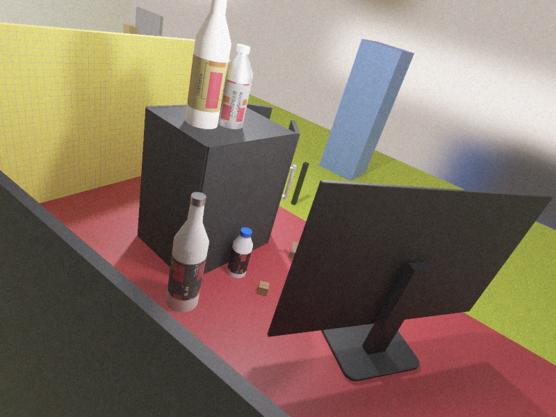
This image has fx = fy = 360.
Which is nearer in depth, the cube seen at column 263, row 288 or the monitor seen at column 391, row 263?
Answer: The monitor.
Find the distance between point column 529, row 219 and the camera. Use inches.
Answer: It's about 32.2 in away.
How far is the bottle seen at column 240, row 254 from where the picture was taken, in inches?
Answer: Somewhere near 37.5 in.
